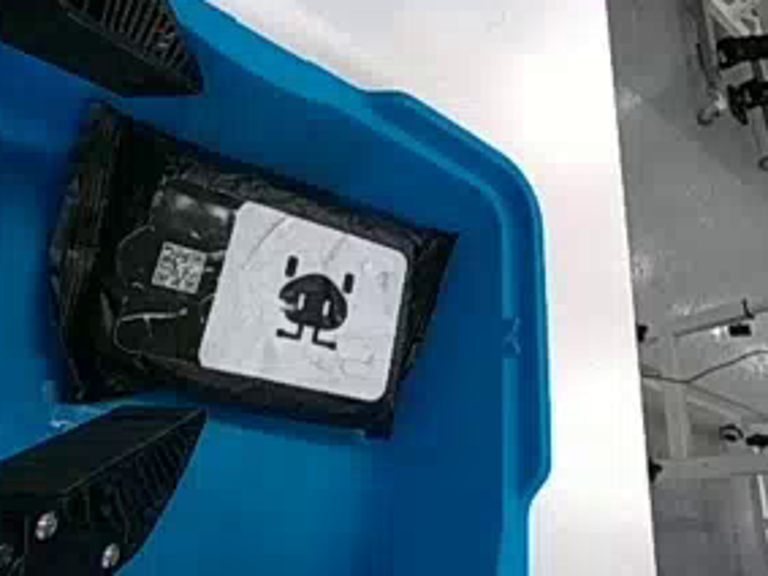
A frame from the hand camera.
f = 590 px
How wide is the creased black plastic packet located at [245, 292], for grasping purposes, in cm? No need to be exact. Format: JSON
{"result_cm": 8}
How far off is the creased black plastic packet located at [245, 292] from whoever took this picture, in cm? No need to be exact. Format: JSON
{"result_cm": 19}
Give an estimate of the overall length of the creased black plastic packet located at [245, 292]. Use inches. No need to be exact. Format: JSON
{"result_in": 5}
